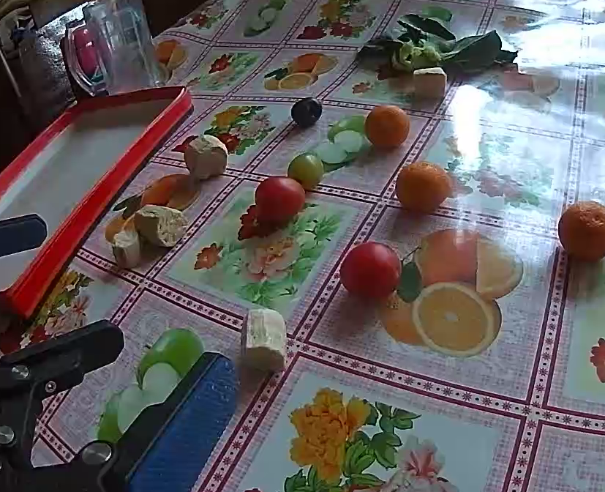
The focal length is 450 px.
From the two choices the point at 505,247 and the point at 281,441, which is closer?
the point at 281,441

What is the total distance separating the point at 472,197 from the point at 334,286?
11.5 cm

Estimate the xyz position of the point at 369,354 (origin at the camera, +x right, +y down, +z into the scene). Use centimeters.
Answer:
(3.2, 5.5, 22.1)

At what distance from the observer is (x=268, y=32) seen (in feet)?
1.897

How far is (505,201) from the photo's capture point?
0.277m

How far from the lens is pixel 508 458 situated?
16.3 centimetres

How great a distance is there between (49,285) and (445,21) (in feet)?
1.669

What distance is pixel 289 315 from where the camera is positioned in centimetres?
25.2

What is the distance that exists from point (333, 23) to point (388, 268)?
437mm

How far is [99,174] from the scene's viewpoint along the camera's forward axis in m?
0.429

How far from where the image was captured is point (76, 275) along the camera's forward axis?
324 mm

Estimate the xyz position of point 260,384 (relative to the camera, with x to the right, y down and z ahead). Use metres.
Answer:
(-0.024, 0.070, 0.223)

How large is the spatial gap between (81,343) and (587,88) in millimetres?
438

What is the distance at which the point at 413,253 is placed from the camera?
26.3 cm

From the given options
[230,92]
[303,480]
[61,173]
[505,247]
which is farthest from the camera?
[230,92]

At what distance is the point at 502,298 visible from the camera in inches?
8.78

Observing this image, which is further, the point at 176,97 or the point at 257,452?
the point at 176,97

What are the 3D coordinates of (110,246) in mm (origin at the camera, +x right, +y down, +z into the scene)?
(-157, 2, 340)

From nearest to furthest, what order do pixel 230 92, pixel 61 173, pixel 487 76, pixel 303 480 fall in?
pixel 303 480 < pixel 487 76 < pixel 61 173 < pixel 230 92

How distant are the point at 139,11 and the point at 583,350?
57.4 cm

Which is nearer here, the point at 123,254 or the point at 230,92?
the point at 123,254

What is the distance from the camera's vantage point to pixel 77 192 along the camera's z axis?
41.4 centimetres

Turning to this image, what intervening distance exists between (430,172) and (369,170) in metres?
0.068
